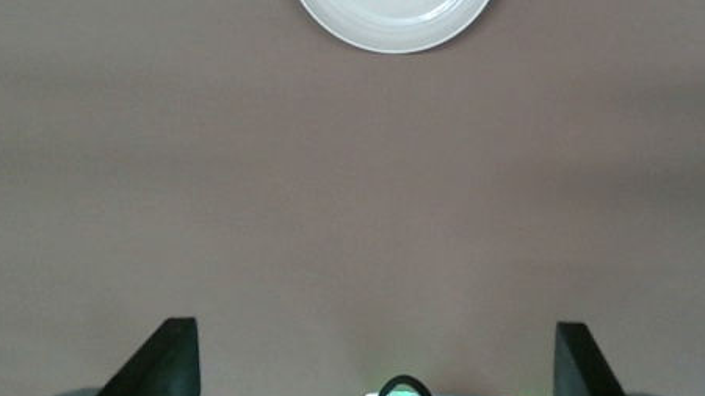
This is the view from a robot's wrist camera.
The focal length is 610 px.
<question>How far sideways must you move the gripper to be aligned with the beige plate seen at [342, 5]?</question>
<answer>Left by 6.0 cm.</answer>
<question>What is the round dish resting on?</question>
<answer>a plain brownish-grey surface</answer>
<question>In the hand cam, gripper up or down to aim squarely at the beige plate seen at [342, 5]?</question>
<answer>Up.</answer>
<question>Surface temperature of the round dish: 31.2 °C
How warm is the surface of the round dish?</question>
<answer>The surface of the round dish is at 31.2 °C.</answer>
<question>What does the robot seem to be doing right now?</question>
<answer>The gripper appears to be open above the surface, perhaps about to reach for something, but the exact task isn't clear.</answer>
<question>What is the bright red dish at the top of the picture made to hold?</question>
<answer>The dish at the top is white rather than red, and it's empty in the part that shows, so its purpose isn't clear.</answer>
